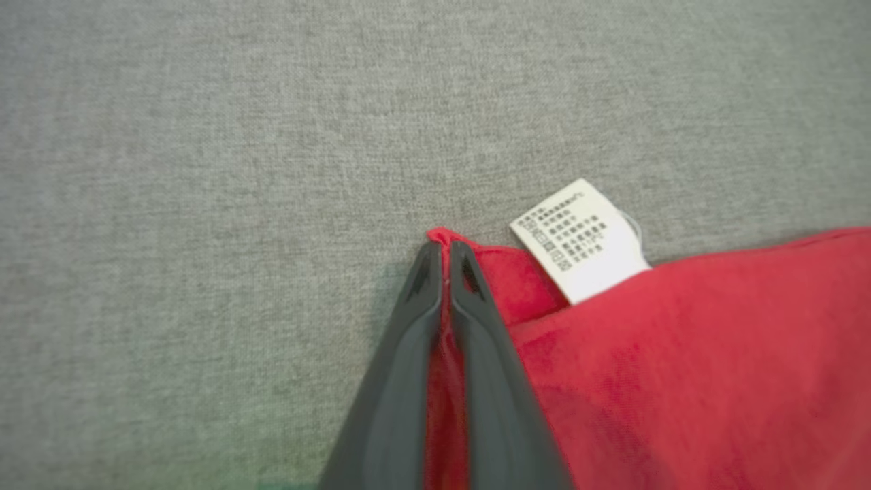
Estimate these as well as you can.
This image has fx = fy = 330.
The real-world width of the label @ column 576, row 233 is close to 3 centimeters.
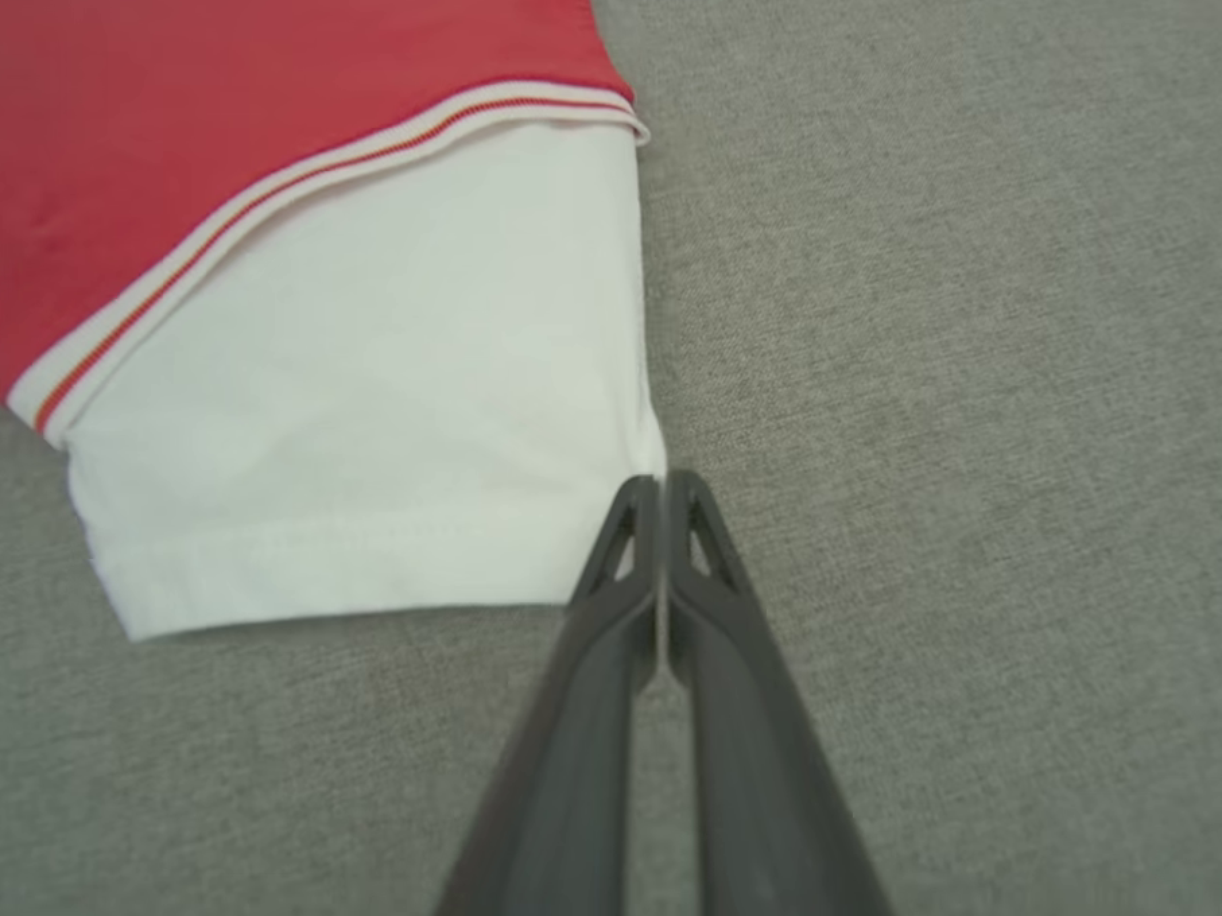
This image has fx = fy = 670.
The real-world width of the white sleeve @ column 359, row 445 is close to 12 centimeters.
